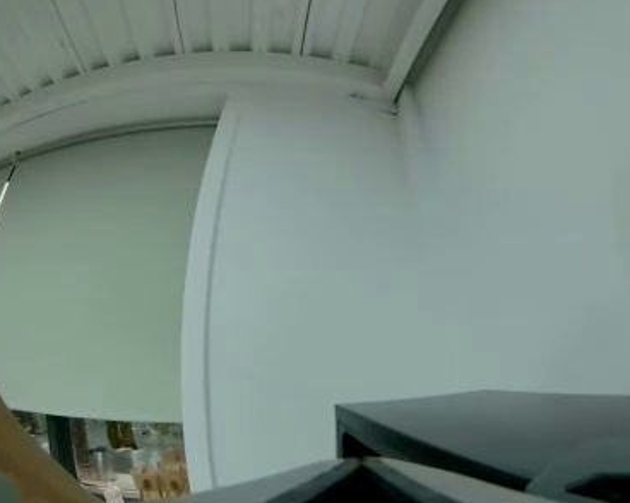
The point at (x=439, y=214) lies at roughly 117.0 centimeters from the camera.
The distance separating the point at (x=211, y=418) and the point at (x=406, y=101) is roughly 203.6 centimeters.
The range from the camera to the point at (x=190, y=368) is 93.4 centimeters.
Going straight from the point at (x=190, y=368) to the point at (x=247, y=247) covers 56.3 centimeters.
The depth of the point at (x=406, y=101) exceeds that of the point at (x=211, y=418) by 73.3 centimeters.
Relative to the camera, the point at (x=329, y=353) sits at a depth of 101.3 centimeters.
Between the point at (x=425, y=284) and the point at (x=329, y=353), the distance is 58.4 centimeters.
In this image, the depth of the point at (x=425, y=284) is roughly 118.8 centimeters.
